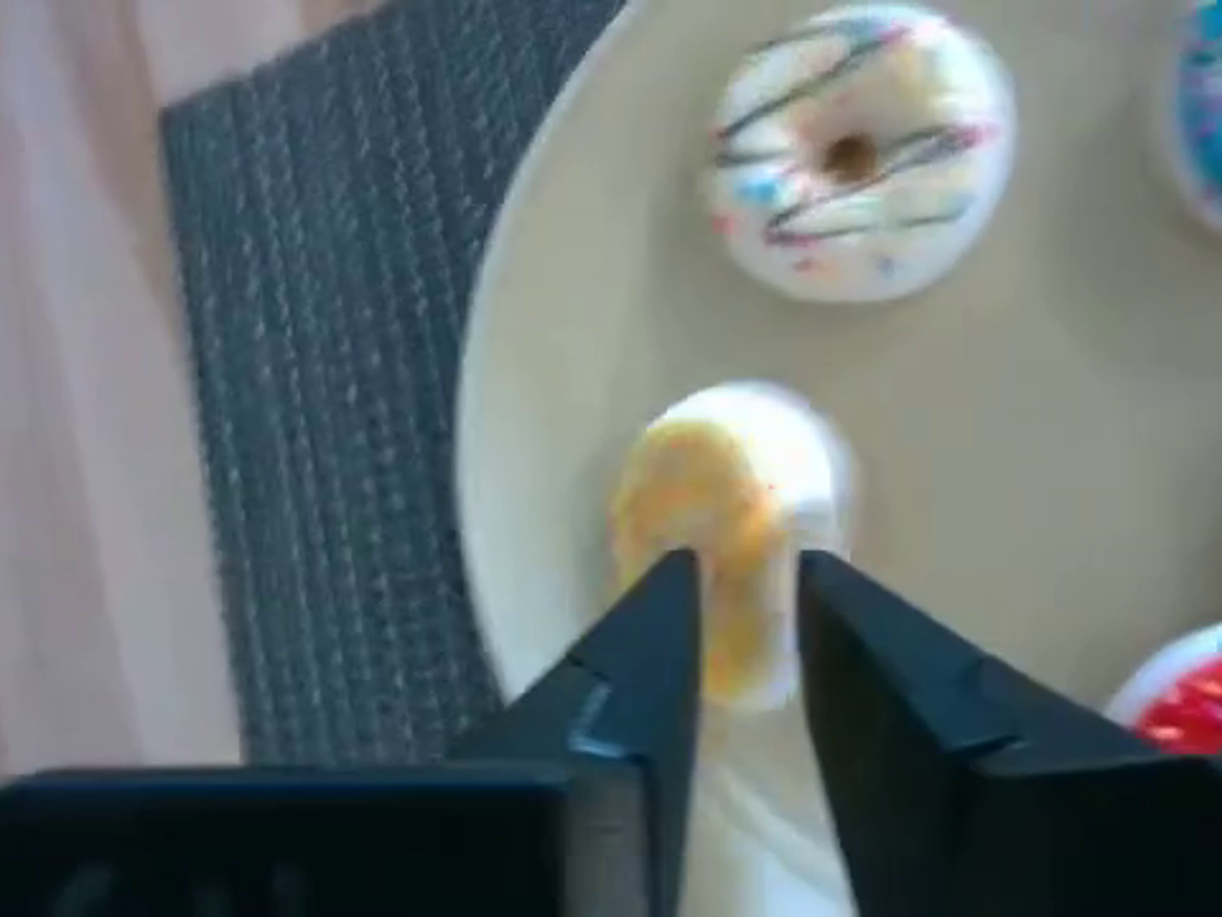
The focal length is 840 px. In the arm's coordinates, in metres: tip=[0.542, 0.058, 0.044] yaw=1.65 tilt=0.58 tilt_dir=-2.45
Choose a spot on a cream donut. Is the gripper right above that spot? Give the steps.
Cream donut: pixel (866, 118)
Spot straight below the gripper: (821, 587)
Error right in the image ≈ 0.012 m
Error up in the image ≈ 0.075 m
Image right, in the arm's axes = (cos(yaw), sin(yaw)) = (cos(1.65), sin(1.65)) = (-0.079, 0.997)
Image up, in the arm's axes = (-sin(yaw), cos(yaw)) = (-0.997, -0.079)
Move = error right * image right + error up * image up = 0.012 * (-0.079, 0.997) + 0.075 * (-0.997, -0.079) = (-0.076, 0.006) m
Target = tip + move = (0.542, 0.058) + (-0.076, 0.006) = (0.466, 0.064) m
Length of the move = sqrt((-0.076)^2 + 0.006^2) = 0.076 m
Lined up (within 0.02 m)? 0.076 >= 0.02, so no
